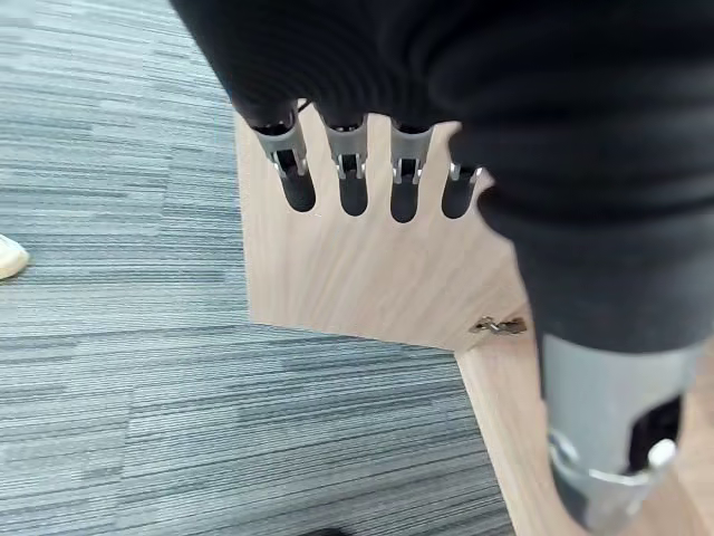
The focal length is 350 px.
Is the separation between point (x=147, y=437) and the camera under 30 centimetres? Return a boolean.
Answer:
false
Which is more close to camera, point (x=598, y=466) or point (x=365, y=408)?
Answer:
point (x=598, y=466)
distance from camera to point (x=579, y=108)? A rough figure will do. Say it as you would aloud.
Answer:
four centimetres
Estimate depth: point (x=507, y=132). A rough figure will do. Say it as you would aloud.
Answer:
five centimetres
